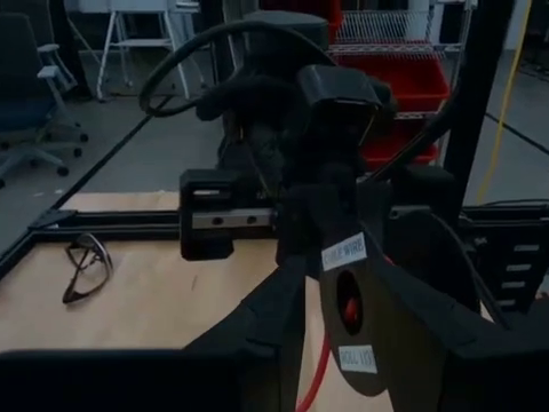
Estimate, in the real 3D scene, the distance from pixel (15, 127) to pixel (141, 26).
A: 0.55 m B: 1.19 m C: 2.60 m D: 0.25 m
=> C
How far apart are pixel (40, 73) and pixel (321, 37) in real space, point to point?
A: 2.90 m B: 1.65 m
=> A
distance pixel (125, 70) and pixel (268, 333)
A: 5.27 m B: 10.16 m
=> A
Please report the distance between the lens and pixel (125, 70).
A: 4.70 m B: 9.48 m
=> A
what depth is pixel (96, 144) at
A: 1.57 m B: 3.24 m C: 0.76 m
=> B
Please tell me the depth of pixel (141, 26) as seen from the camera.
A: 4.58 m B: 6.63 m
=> A
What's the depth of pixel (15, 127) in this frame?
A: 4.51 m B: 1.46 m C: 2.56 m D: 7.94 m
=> C
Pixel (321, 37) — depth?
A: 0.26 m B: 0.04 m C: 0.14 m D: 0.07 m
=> A
